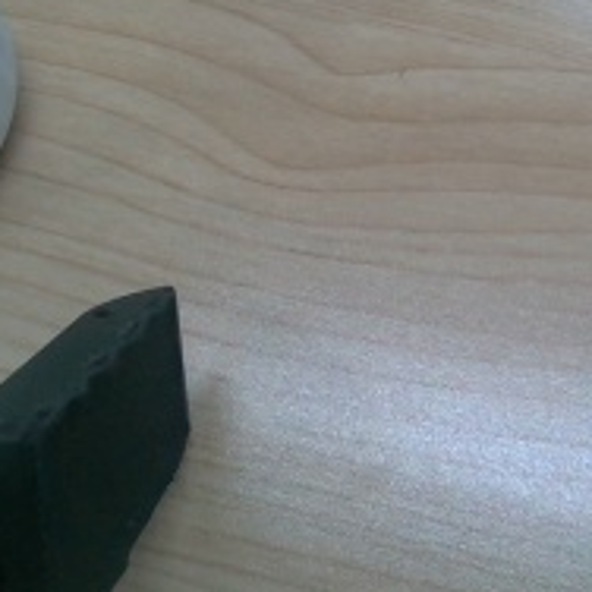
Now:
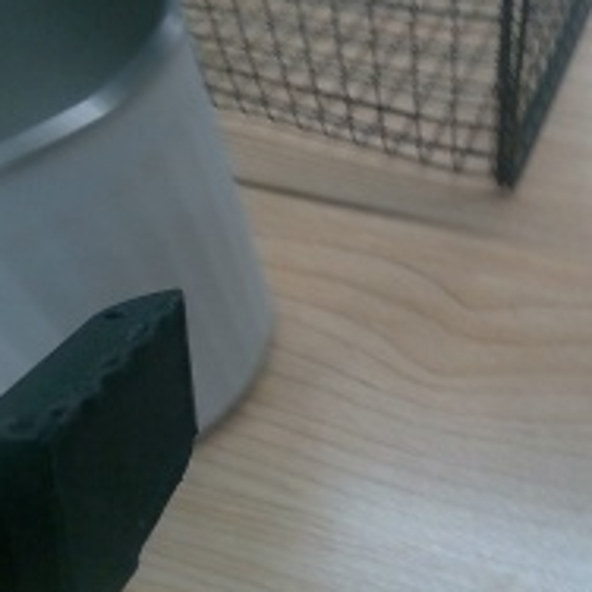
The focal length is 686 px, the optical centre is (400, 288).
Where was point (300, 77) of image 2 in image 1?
out of view
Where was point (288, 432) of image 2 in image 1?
[40, 261]
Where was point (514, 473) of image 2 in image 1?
[395, 310]
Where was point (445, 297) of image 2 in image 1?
[300, 59]
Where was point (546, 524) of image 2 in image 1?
[442, 383]
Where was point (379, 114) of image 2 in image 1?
out of view
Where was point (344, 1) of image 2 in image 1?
out of view
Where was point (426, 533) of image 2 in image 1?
[253, 406]
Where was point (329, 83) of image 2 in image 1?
out of view
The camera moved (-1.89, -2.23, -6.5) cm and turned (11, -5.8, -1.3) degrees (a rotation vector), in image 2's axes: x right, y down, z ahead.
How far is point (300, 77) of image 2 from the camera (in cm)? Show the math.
Match in image 1: out of view, so can't triangulate
Estimated depth ≈ 29.3 cm
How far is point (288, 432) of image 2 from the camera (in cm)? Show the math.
Match in image 1: (40, 261)
Lens distortion: small
Corrected for the turn = (40, 261) rotated by (-11, 5.8, 1.3) degrees = (121, 385)
Shift in x = 121 - 288 = -167 px
Pixels from centre = 121 - 400 = -279 px
Depth = (focal length × move right - pixels from centre × move ahead) / shift = (686 × (-1.89) - (-279) × (-6.5)) / (-167) = (-1296.54 - 1813.5) / (-167) = -3110.04 / (-167) = 18.6 cm
